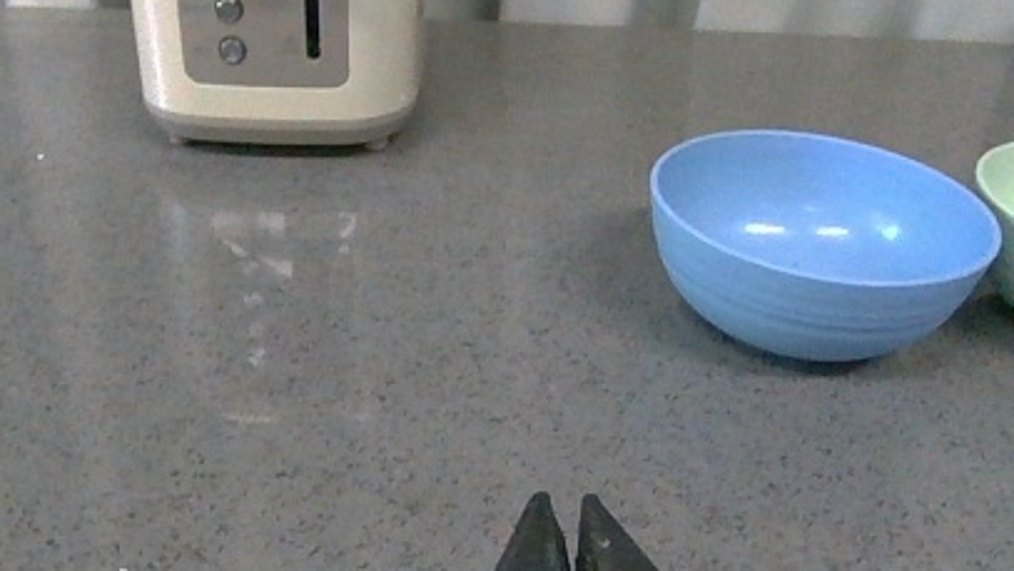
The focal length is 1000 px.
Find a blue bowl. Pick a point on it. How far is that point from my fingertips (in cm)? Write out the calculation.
Where the fingertips would meet: pixel (545, 531), depth: about 10.2 cm
Blue bowl: pixel (815, 245), depth: about 44.4 cm
Forward = object depth - fingertip depth = 44.4 - 10.2 = 34.2 cm
Right of the fingertips: about 15.1 cm
Down from the fingertips: about -5.5 cm
Total distance = sqrt(forward^2 + right^2 + down^2) = sqrt(34.2^2 + 15.1^2 + (-5.5)^2) = 37.8 cm
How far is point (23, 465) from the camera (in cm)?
32.6
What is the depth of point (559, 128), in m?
0.594
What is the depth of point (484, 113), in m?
0.614
